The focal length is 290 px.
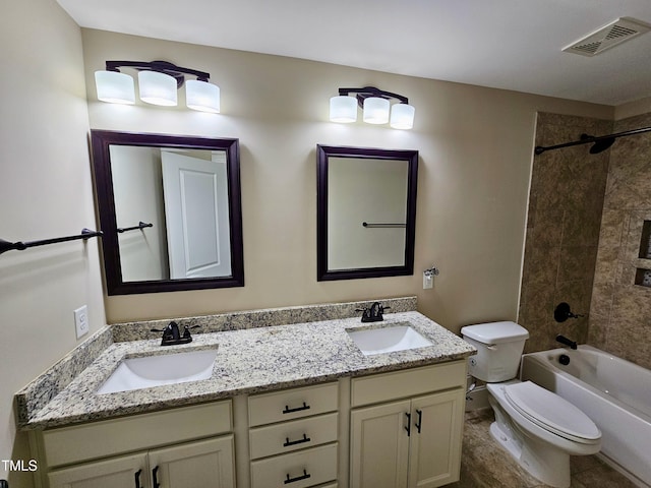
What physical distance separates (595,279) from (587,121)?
4.06 feet

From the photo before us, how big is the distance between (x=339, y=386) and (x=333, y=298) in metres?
0.60

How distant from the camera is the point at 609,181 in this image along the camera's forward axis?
7.29 feet

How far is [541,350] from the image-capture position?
2.26 meters

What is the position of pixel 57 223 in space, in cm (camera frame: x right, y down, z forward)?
(-102, -8, 109)

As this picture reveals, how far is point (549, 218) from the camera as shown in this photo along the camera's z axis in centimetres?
212

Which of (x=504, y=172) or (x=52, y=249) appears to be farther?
(x=504, y=172)

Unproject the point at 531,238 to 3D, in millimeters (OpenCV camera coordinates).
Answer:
(1507, -41, 2090)

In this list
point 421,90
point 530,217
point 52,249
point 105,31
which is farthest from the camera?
point 530,217

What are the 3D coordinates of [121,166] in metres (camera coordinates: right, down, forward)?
(-0.97, -0.37, 1.37)

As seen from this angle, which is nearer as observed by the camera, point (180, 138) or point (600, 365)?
point (180, 138)

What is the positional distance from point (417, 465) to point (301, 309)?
3.11ft

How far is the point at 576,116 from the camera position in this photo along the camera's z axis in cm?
209

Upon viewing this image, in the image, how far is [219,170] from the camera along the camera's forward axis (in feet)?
4.85

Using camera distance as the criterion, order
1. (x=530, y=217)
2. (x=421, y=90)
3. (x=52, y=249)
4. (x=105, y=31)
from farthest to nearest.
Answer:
(x=530, y=217)
(x=421, y=90)
(x=105, y=31)
(x=52, y=249)

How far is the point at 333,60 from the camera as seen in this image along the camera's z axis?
1544mm

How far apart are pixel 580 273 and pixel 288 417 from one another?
8.17 feet

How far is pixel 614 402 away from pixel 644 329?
2.44 feet

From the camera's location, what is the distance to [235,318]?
156cm

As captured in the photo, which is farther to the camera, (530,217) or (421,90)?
(530,217)

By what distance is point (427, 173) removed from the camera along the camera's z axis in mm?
1814

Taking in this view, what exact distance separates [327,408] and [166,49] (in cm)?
180

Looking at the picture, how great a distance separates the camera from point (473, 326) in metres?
1.97
